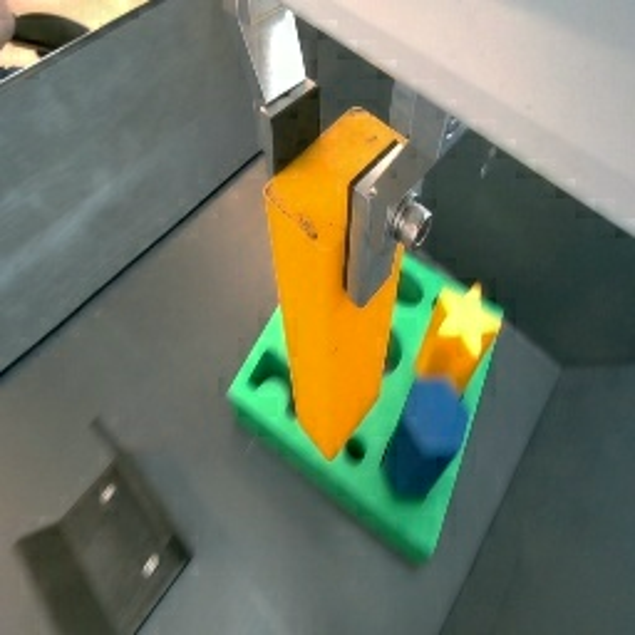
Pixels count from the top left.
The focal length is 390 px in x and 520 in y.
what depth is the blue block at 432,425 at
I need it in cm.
It's 28.5 centimeters away.
